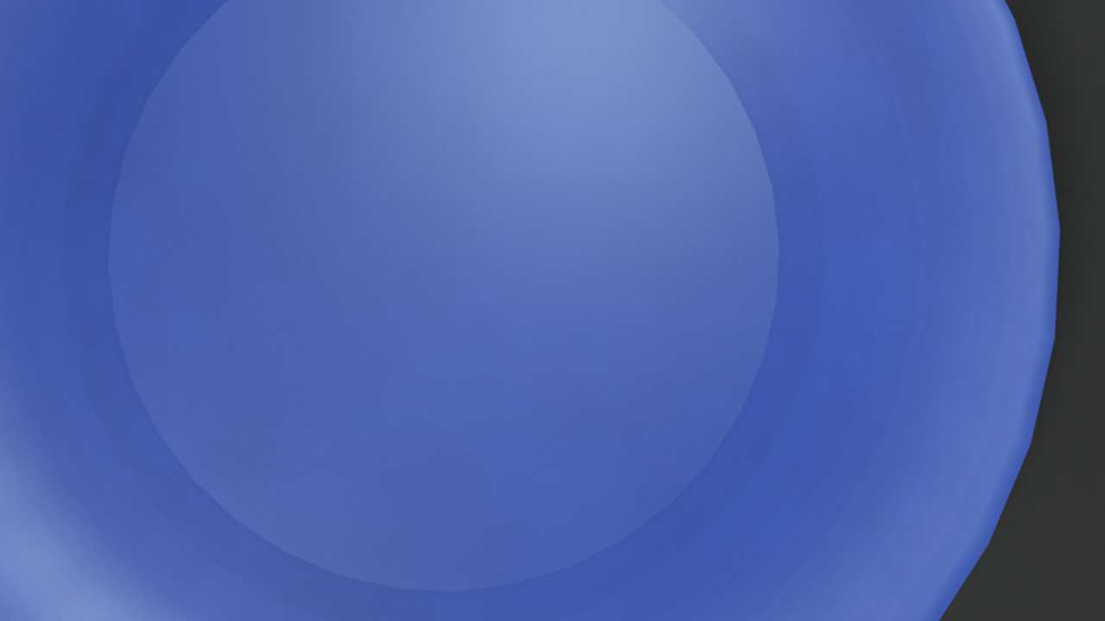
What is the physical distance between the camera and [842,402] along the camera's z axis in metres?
0.276

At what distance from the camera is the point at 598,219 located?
283 millimetres

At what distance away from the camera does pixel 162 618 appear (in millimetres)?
274

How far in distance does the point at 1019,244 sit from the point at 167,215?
145 millimetres

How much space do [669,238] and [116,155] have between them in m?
0.097

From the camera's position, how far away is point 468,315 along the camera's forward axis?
0.282 meters

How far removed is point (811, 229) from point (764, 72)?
0.028 metres

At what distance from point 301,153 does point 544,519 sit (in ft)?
0.250

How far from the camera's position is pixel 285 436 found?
282mm

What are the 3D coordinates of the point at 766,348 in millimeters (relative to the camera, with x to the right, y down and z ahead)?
(37, 7, 282)

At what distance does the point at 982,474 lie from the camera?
267mm

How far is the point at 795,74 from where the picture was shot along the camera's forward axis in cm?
27.9

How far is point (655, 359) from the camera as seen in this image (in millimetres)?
282

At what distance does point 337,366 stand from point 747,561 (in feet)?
0.256

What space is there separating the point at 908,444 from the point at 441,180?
0.300 feet

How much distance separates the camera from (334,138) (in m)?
0.283

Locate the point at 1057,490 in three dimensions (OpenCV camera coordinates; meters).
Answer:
(0.089, 0.032, 0.286)

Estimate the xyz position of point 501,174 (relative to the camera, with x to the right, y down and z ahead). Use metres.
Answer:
(-0.009, -0.024, 0.283)
